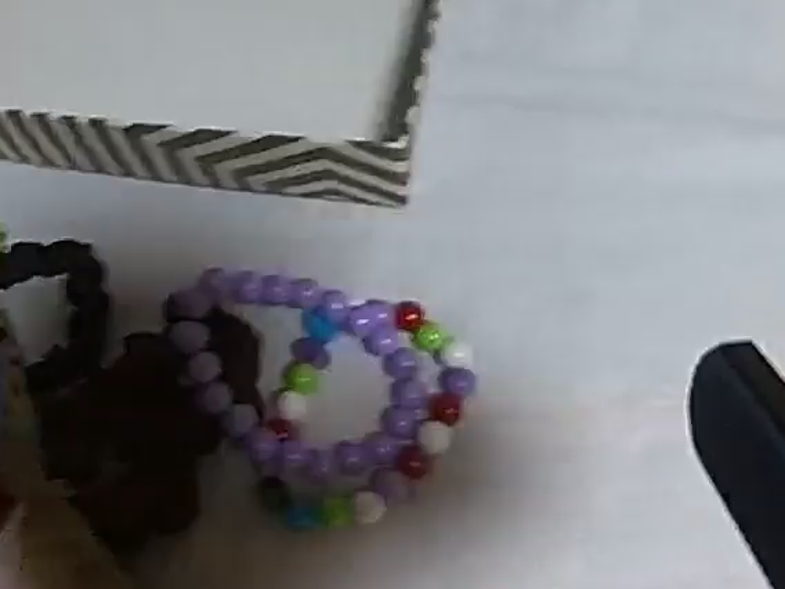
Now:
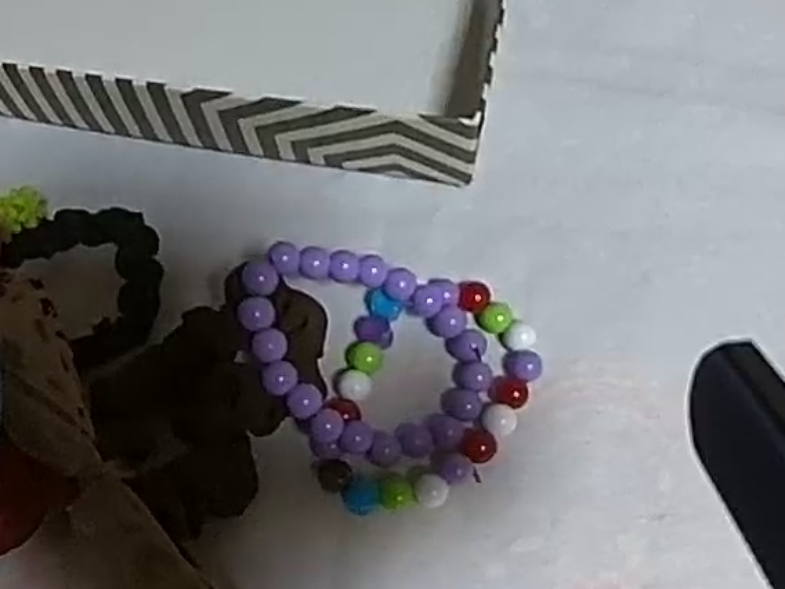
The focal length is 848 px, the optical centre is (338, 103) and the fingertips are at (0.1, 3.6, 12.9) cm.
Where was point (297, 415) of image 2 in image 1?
[234, 435]
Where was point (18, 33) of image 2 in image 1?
out of view
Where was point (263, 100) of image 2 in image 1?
[198, 131]
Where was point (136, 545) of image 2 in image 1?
[79, 562]
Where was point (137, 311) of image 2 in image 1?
[85, 338]
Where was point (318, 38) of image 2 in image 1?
[258, 68]
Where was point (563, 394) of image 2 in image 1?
[500, 411]
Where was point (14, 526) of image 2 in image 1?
out of view
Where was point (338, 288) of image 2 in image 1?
[273, 311]
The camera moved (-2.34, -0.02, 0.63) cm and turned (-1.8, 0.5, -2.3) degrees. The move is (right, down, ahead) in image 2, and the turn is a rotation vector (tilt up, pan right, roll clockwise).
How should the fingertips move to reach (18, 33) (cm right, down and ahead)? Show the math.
Same point in image 1: out of view, so can't triangulate
Estimated depth ≈ 32.8 cm
Right of the camera ≈ -13.1 cm
Down from the camera ≈ -2.8 cm
From the fingertips = (right, down, depth) - fingertips = (-13.1, -2.8, 32.8) - (0.1, 3.6, 12.9) = (-13.2, -6.4, 19.9) cm
Between the fingers? no
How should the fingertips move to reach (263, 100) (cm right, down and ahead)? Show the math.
Same point in image 1: (198, 131)
Lens distortion: small
Without the rotation = (198, 131) rotated by (1.8, -0.5, 2.3) degrees = (190, 99)
Shift in x = 190 - 263 = -73 px
Pixels from centre = 190 - 338 = -148 px
Depth = (focal length · move right - pixels from centre · move ahead) / shift = (848 · (-2.34) - (-148) · 0.63) / (-73) = (-1984.32 - (-93.24)) / (-73) = -1891.08 / (-73) = 25.9 cm
Right of the camera = (x - centre x) · depth / focal length = (263 - 338) · 25.9 / 848 = -2.3 cm
Down from the camera = (y - centre y) · depth / focal length = (100 - 103) · 25.9 / 848 = -0.1 cm
From the fingertips = (right, down, depth) - fingertips = (-2.3, -0.1, 25.9) - (0.1, 3.6, 12.9) = (-2.4, -3.7, 13.0) cm
Between the fingers? no
